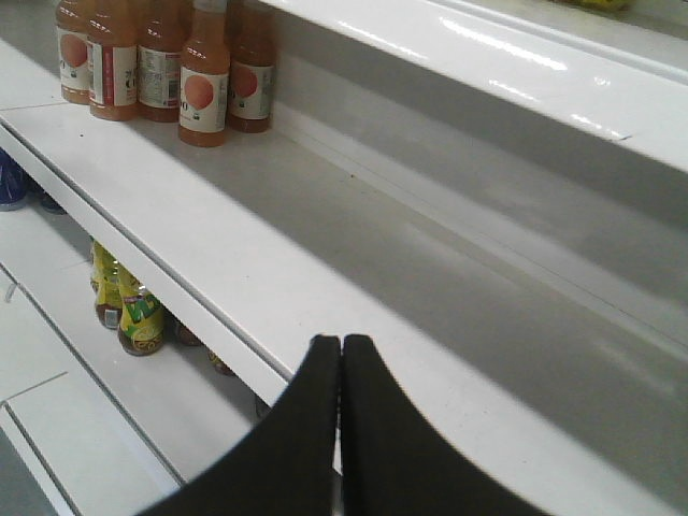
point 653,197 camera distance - 53 cm.
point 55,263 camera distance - 93 cm.
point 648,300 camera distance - 56 cm.
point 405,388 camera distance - 45 cm.
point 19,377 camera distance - 80 cm.
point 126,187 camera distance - 62 cm.
